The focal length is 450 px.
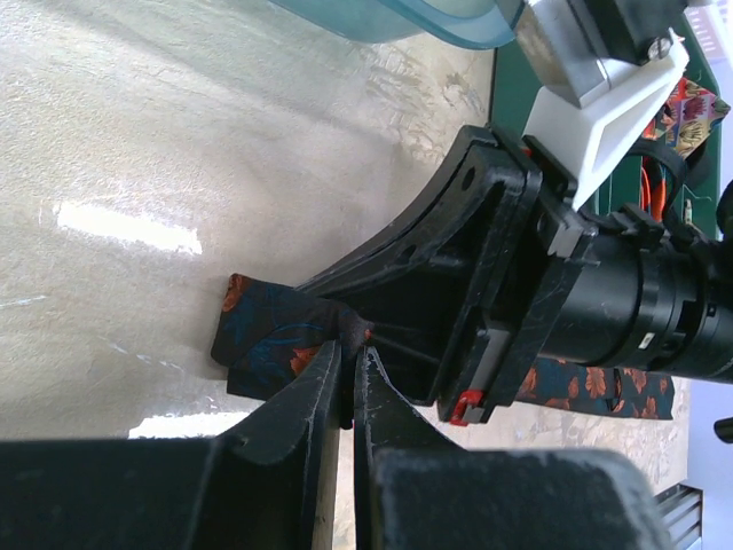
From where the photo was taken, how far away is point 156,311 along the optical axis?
0.565 ft

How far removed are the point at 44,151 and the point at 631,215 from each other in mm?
210

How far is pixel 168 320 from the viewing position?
0.576 feet

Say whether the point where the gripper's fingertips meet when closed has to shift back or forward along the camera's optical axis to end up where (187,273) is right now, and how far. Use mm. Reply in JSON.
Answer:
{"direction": "forward", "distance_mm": 32}

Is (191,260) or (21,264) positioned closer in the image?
(21,264)

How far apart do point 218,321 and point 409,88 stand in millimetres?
179

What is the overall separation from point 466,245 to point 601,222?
0.053m

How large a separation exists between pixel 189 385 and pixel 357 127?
155 mm

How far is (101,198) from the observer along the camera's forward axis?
16.0 centimetres

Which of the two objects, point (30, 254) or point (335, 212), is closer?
point (30, 254)

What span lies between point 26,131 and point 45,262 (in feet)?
0.143

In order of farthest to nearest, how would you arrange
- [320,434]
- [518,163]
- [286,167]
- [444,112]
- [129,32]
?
[444,112], [286,167], [129,32], [518,163], [320,434]

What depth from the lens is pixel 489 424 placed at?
323 mm

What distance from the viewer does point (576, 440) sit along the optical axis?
42.2cm

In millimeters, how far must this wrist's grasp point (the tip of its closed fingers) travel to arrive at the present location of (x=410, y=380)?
43

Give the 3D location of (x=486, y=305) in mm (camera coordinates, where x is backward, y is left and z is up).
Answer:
(-152, -38, -9)

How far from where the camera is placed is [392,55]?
260 millimetres

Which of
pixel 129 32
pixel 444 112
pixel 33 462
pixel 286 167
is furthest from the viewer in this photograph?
pixel 444 112

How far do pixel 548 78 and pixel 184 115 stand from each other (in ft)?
0.452

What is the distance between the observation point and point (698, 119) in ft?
1.241

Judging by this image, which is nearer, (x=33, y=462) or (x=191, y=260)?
(x=33, y=462)

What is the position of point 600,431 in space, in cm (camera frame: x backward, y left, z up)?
(-46.1, -23.6, -15.9)

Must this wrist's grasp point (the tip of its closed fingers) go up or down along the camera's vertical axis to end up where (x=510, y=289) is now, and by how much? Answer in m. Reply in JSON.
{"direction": "up", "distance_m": 0.021}

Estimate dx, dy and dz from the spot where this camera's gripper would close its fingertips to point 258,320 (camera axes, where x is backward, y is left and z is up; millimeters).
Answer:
(-20, 35, 9)

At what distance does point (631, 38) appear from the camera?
11.4 cm

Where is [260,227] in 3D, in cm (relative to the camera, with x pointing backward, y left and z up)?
(-20.3, 5.2, 2.3)

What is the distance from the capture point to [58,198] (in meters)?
0.151
